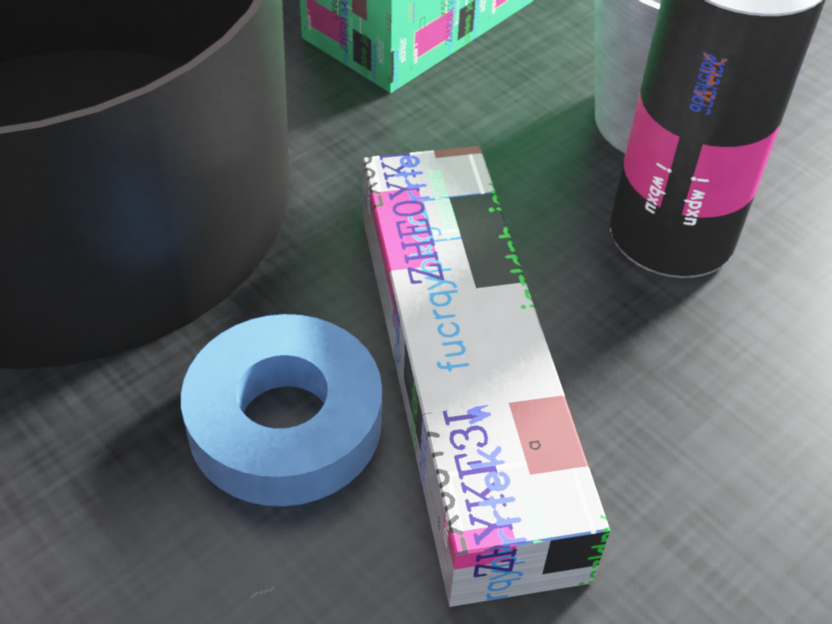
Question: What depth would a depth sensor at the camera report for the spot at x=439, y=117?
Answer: approximately 51.5 cm

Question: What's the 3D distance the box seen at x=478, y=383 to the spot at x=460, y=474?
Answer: approximately 3.7 cm

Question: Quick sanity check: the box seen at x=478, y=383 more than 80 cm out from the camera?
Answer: no

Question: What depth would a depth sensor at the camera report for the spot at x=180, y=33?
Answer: approximately 51.6 cm

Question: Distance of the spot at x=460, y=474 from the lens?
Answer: approximately 34.7 cm

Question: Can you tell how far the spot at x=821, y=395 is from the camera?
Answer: approximately 41.7 cm

